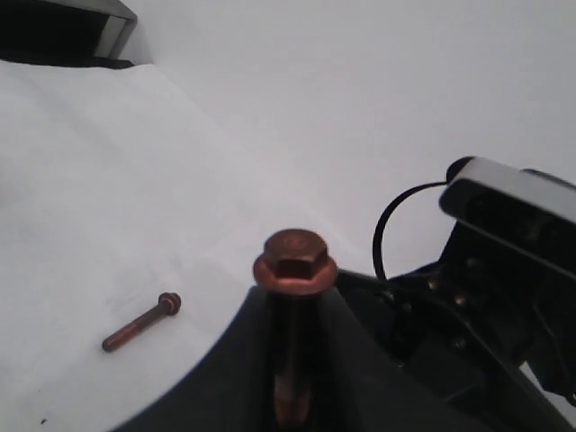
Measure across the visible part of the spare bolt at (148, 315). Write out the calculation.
Real span: about 7.1 cm
Edge pixels: (102, 344), (179, 297)
Span in pixels = sqrt((179 - 102)^2 + (344 - 297)^2) = 90 px
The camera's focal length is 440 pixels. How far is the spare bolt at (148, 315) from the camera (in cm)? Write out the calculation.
Distance = focal length * real span / span in pixels = 440 * 7.1 / 90 = 34.7 cm
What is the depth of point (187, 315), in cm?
37.4
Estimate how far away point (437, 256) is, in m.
0.653
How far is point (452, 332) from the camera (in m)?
0.177
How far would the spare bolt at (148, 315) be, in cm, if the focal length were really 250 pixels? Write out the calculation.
Distance = focal length * real span / span in pixels = 250 * 7.1 / 90 = 19.7 cm
